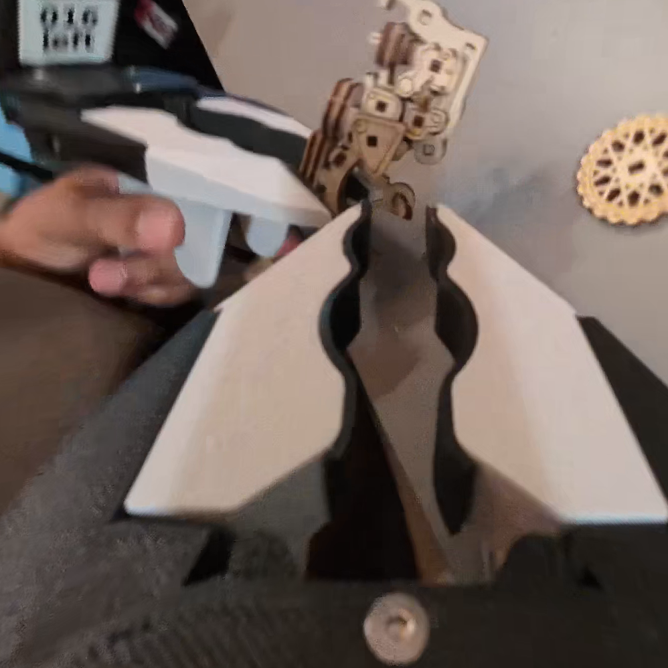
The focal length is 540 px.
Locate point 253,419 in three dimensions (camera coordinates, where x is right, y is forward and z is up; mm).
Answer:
(-10, 79, -11)

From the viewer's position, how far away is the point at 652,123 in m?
0.13

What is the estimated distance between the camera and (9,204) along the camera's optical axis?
3996 millimetres

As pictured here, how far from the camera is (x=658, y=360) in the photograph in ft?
0.41

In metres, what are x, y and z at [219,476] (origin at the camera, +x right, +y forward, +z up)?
(-0.013, 0.073, -0.016)

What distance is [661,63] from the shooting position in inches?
5.46

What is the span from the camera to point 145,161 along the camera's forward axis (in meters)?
0.18

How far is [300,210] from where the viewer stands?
0.17 meters

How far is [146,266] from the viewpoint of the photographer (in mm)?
238

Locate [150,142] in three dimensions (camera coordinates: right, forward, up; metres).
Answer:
(-0.059, 0.180, 0.065)

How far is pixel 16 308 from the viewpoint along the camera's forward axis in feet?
0.79

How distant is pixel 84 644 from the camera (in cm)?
5.9

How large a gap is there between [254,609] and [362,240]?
8.1cm
